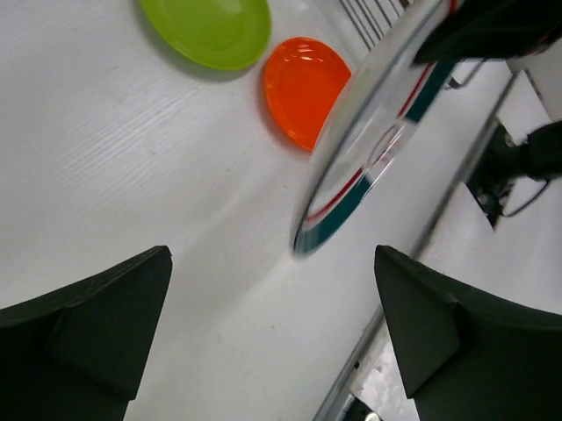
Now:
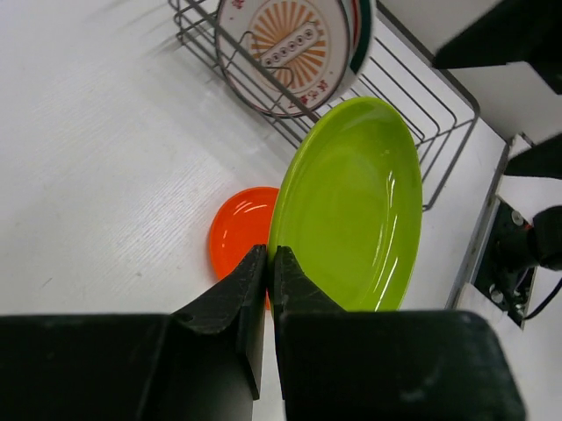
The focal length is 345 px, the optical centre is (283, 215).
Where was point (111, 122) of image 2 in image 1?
out of view
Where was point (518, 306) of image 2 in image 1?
[495, 212]
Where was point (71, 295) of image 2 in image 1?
[134, 89]
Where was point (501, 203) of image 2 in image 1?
[499, 125]
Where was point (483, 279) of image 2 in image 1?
[474, 182]
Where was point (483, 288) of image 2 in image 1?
[473, 189]
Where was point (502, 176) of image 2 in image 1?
[504, 101]
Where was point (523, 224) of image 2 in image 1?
[514, 146]
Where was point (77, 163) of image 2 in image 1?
out of view
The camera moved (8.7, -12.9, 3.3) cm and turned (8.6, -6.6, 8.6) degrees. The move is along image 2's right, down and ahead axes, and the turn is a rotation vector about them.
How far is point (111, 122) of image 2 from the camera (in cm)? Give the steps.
In image 1: out of view, so can't triangulate
Estimated depth ≈ 39.8 cm
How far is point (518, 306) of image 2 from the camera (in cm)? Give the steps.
In image 1: (495, 212)
Lens distortion: small
With the camera's turn undone = (495, 212) rotated by (-8.6, 6.6, -8.6) degrees = (556, 228)
Shift in y = 228 - 306 = -78 px
Pixels from centre = 228 - 215 = 13 px
Depth = (focal length · move down - pixels from centre · move ahead) / shift = (345 · (-12.9) - 13 · 3.3) / (-78) = (-4450.5 - 42.9) / (-78) = -4493.4 / (-78) = 57.6 cm
